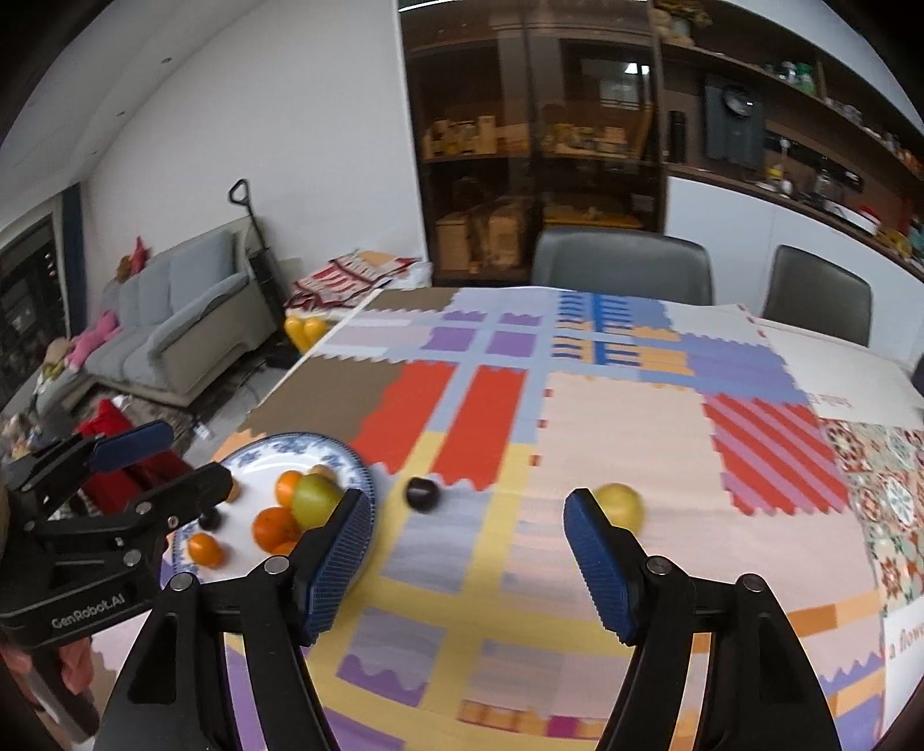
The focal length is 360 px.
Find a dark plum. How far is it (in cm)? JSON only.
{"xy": [420, 494], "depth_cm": 27.1}
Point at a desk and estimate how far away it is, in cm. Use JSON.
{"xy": [624, 416], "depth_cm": 34.8}
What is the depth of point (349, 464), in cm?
31.3
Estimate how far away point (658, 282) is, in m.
0.587
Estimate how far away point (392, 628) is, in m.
0.204
